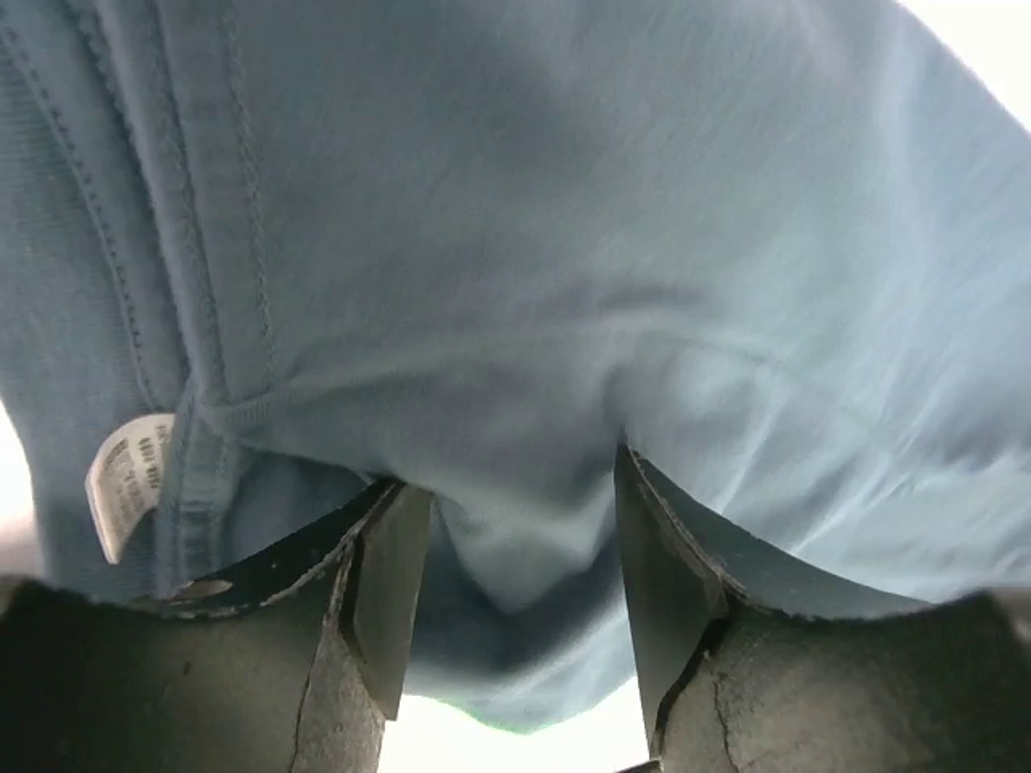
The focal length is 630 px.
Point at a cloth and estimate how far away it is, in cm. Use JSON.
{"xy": [532, 242], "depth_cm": 12.0}
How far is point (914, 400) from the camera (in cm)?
23.1
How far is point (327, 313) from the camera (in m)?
0.110
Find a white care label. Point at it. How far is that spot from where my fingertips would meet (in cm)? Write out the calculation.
Where the fingertips would meet: pixel (517, 468), depth ≈ 14.9 cm
White care label: pixel (131, 474), depth ≈ 11.3 cm
Forward = object depth - fingertip depth = 11.3 - 14.9 = -3.6 cm
Right of the fingertips ≈ -7.0 cm
Down from the fingertips ≈ -0.3 cm
Total distance = sqrt(forward^2 + right^2 + down^2) = sqrt((-3.6)^2 + (-7.0)^2 + (-0.3)^2) = 7.9 cm
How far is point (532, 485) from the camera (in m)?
0.145
